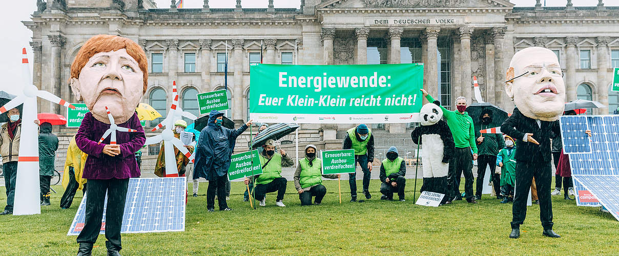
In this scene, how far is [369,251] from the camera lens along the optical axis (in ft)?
21.0

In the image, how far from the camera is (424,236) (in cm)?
727

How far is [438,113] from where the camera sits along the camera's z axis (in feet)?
34.8

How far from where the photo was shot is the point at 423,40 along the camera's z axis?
44.0 meters

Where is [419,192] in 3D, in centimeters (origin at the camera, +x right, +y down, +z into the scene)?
(310, 181, 1418)

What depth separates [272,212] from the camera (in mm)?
10227

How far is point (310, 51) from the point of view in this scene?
145 ft

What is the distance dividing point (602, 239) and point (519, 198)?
120cm

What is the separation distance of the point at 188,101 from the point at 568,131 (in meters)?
41.1

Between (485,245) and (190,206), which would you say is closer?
(485,245)

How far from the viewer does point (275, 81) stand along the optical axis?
11.7 metres

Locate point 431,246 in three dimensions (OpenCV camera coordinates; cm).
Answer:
(160, 156, 663)

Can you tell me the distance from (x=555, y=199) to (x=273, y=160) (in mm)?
6703

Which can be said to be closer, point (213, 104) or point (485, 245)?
point (485, 245)

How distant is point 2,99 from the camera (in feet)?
36.8

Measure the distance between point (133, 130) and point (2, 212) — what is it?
6.22 m

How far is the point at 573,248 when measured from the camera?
6.38 m

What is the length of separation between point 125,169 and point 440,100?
137 ft

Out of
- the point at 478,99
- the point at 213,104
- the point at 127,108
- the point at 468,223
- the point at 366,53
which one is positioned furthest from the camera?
the point at 366,53

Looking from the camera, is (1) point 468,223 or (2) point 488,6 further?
(2) point 488,6

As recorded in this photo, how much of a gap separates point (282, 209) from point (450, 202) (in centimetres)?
376

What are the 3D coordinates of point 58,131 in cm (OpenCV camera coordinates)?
(-2080, 32, 4162)

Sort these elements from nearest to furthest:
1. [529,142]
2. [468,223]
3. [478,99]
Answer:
[529,142] → [468,223] → [478,99]
